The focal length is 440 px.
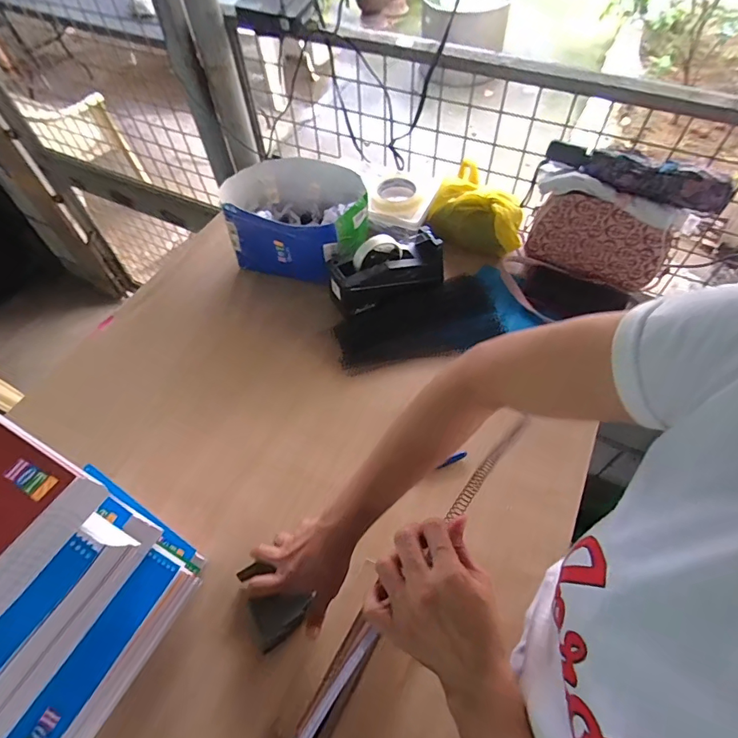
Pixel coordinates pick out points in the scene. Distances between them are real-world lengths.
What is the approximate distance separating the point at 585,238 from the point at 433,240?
286 mm

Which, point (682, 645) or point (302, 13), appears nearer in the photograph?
point (682, 645)

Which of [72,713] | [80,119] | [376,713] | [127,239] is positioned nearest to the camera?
[72,713]

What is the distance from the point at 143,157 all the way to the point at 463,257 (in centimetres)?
107.2

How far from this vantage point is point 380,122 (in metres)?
0.963

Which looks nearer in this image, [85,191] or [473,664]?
[473,664]

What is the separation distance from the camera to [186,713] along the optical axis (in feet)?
1.947

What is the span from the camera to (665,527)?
23.6cm

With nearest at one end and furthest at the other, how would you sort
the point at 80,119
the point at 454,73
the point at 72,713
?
the point at 72,713, the point at 454,73, the point at 80,119

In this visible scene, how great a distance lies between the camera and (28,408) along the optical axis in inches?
27.50

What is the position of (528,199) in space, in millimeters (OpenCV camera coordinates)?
(332, -352, 919)

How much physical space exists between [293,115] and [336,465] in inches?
33.20

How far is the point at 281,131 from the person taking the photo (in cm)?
110.2

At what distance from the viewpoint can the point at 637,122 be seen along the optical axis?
2.472ft

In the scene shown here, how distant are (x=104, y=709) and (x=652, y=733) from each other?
49.4cm

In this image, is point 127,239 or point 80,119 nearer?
point 80,119

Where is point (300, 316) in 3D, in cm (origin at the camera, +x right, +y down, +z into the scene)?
(-13.5, -10.4, 87.2)

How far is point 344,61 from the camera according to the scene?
2.889ft

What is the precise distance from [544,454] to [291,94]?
0.933m

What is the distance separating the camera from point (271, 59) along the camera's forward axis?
0.928 meters

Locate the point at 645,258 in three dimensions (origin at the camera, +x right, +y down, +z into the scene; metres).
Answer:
(0.506, -0.202, 0.809)

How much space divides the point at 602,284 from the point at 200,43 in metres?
0.950

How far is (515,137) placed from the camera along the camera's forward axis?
0.871m
